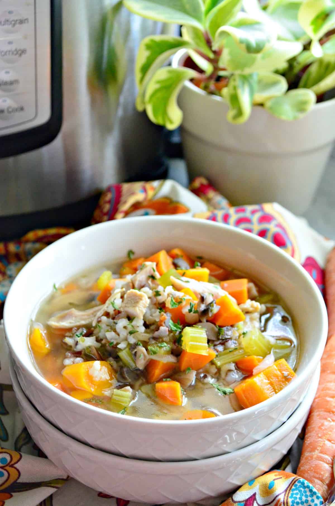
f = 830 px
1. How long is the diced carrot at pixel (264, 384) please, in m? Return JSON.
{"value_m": 0.029}
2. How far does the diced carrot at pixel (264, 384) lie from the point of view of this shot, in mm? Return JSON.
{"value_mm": 389}
